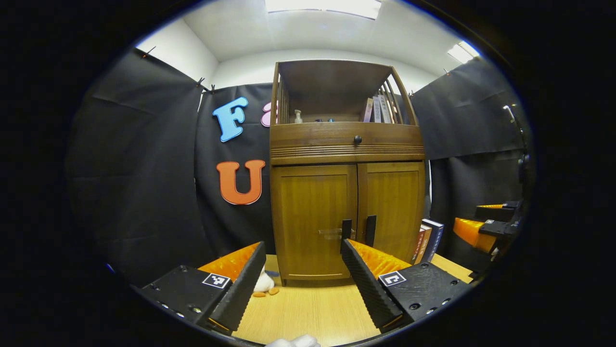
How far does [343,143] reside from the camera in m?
0.451

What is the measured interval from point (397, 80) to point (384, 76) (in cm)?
10.2

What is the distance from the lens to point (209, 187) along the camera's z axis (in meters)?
0.795

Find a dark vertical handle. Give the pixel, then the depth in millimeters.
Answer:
(346, 229), 430 millimeters

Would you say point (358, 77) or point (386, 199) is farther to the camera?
point (358, 77)

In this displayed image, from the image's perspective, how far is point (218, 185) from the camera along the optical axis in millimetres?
820

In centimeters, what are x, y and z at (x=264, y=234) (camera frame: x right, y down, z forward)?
(-26.2, 41.9, 86.9)

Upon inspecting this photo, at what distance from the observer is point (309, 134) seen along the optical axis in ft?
1.501

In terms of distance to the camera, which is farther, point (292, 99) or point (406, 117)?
point (406, 117)

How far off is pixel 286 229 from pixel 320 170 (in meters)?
0.234

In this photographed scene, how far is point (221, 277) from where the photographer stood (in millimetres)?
65

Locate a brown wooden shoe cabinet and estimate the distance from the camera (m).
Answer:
(346,149), 0.450 m

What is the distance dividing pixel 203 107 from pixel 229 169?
54.4 centimetres

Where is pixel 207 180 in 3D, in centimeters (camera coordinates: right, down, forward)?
(-59.6, 3.6, 79.1)

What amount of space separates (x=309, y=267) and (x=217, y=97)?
124.8cm

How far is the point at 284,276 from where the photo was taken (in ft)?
1.553

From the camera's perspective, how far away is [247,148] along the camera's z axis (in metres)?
0.867

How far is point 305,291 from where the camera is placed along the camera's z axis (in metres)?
0.485

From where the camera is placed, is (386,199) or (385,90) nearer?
(386,199)
